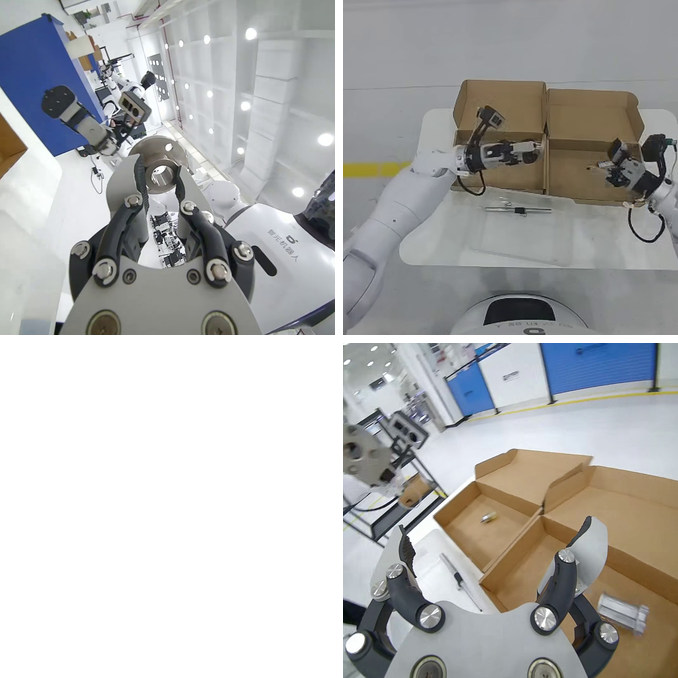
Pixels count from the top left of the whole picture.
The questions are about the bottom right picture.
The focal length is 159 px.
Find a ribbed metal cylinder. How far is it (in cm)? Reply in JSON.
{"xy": [620, 612], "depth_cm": 21.9}
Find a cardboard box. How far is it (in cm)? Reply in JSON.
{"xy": [653, 538], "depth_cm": 26.1}
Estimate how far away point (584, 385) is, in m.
2.397
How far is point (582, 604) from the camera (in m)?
0.074
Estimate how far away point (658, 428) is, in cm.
134.9
